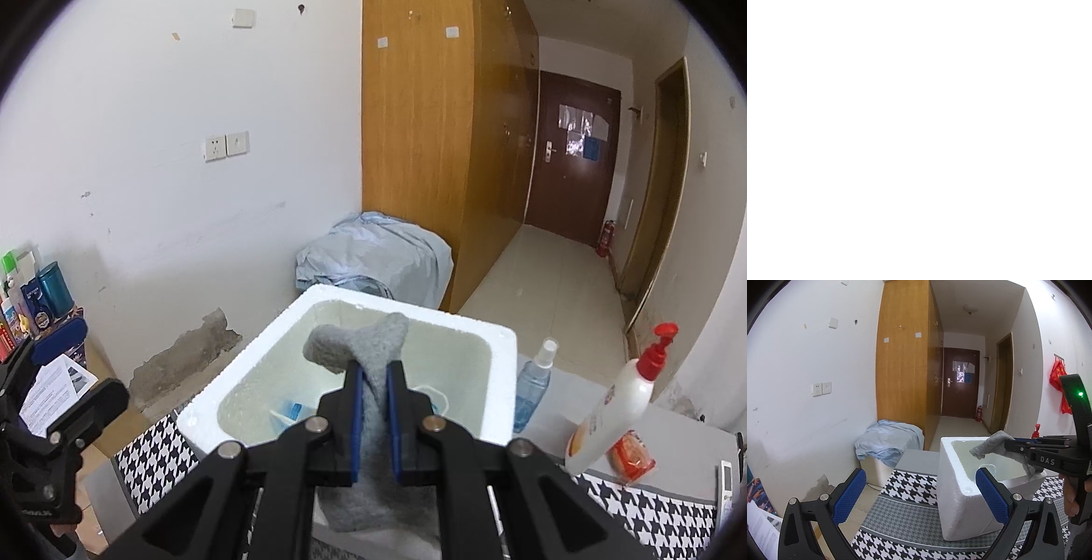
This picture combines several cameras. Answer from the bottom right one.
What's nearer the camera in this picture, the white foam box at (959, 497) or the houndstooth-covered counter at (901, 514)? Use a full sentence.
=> Between the white foam box at (959, 497) and the houndstooth-covered counter at (901, 514), the lens is nearest to the white foam box.
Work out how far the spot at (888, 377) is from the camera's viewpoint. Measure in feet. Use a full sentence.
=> From the lens, the spot at (888, 377) is about 4.4 feet away.
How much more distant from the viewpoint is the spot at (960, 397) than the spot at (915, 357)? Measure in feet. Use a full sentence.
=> The difference in camera distance, the spot at (960, 397) minus the spot at (915, 357), is 7.9 feet.
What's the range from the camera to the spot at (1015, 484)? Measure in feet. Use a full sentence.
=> The spot at (1015, 484) is at a depth of 0.5 feet.
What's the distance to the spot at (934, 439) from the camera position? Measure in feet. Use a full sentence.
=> From the lens, the spot at (934, 439) is about 7.9 feet away.
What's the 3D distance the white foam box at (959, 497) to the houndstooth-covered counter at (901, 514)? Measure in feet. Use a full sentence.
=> The white foam box at (959, 497) and the houndstooth-covered counter at (901, 514) are 0.6 feet apart.
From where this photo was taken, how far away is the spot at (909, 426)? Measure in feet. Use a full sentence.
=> The spot at (909, 426) sits 4.6 feet from the camera.
